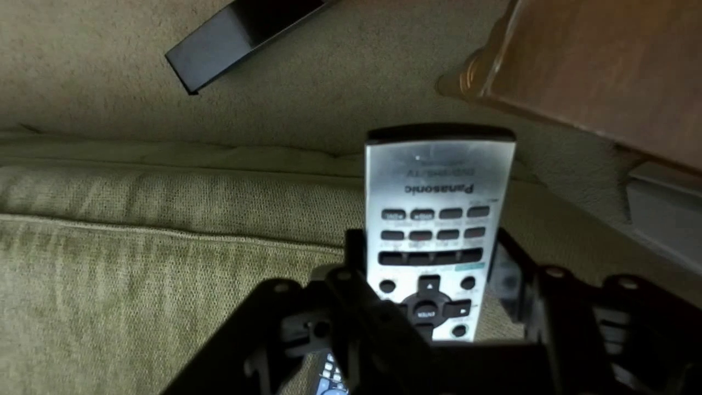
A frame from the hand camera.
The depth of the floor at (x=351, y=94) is 0.77m.
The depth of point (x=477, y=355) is 0.09m.
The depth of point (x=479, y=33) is 0.72m.
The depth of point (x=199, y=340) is 0.38m.
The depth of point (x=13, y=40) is 0.79m.
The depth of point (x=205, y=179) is 0.42m.
